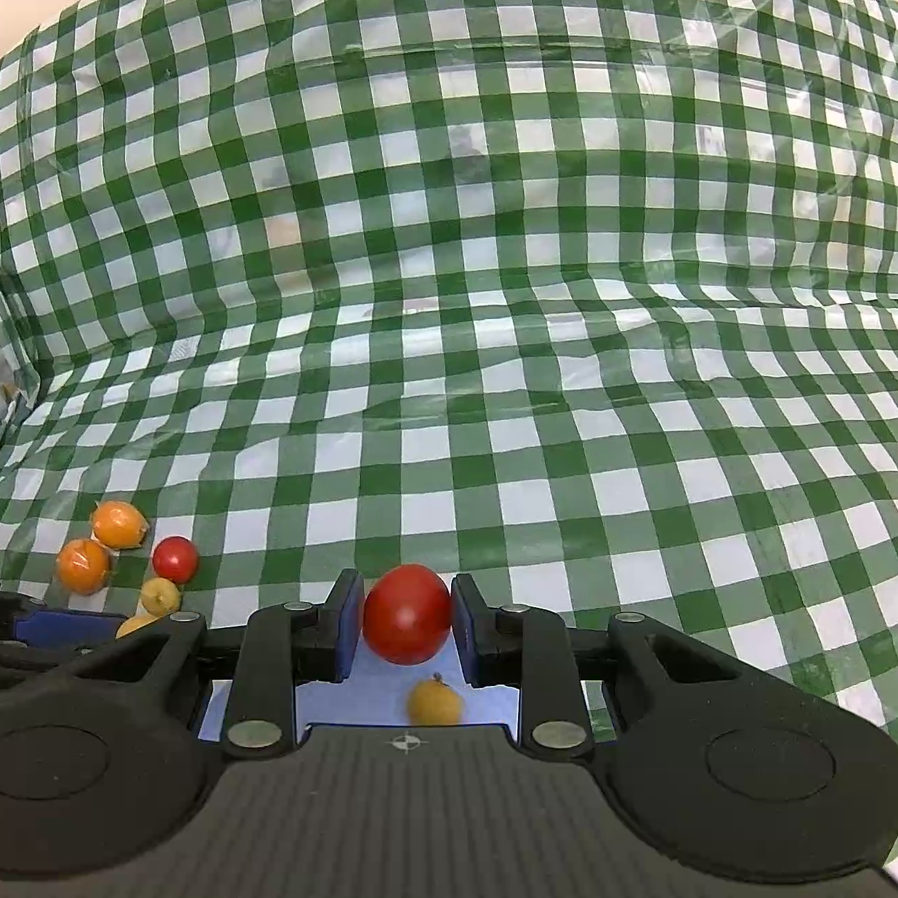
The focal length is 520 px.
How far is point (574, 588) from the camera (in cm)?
27.4
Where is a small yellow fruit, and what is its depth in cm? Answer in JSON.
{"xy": [435, 702], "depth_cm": 22.1}
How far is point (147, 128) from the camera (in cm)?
37.1
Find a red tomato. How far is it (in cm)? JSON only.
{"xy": [407, 613], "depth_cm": 13.5}
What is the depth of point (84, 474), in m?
0.378
